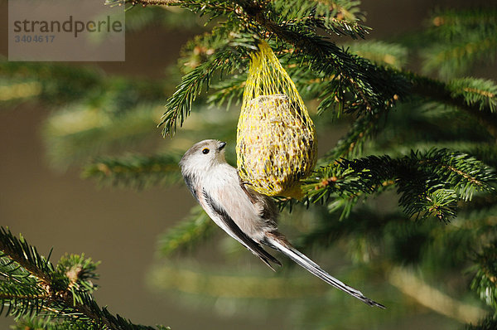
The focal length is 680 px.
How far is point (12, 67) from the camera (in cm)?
70.1
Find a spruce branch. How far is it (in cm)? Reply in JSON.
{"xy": [408, 177], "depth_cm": 49.5}
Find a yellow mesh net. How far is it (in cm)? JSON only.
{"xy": [274, 129], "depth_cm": 49.9}
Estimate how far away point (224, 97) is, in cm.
55.3
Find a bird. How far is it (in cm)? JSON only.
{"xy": [245, 211], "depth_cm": 56.8}
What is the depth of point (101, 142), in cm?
83.3
